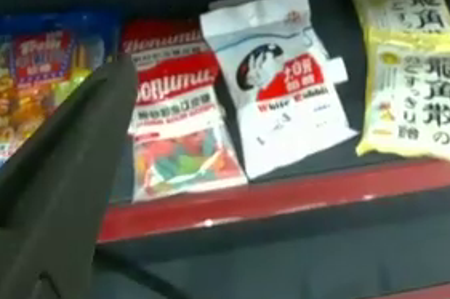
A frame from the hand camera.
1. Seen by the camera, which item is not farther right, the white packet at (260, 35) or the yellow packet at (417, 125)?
the white packet
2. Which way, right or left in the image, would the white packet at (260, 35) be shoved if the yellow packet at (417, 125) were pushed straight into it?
left
